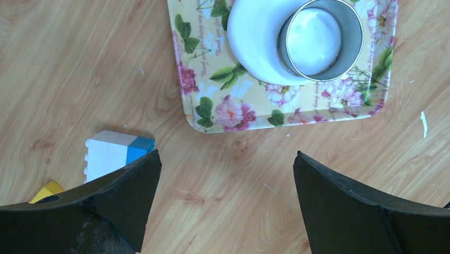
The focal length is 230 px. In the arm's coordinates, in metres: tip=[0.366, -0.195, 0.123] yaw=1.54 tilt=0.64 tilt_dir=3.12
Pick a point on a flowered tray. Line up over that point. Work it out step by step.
Flowered tray: pixel (232, 102)
Where the gripper would land: (227, 122)
Gap right in the image ≈ 0.005 m
Gap up in the image ≈ 0.020 m
Image right, in the arm's axes = (cos(yaw), sin(yaw)) = (cos(1.54), sin(1.54)) = (0.031, 1.000)
Image up, in the arm's axes = (-sin(yaw), cos(yaw)) = (-1.000, 0.031)
Move = gap right × image right + gap up × image up = 0.005 × (0.031, 1.000) + 0.020 × (-1.000, 0.031) = (-0.020, 0.006) m
Goal = tip + move = (0.366, -0.195) + (-0.020, 0.006) = (0.346, -0.189) m
Distance to move = √((-0.020)² + 0.006²) = 0.021 m
Lined up before the move (within 0.02 m)? 0.021 ≥ 0.02, so no
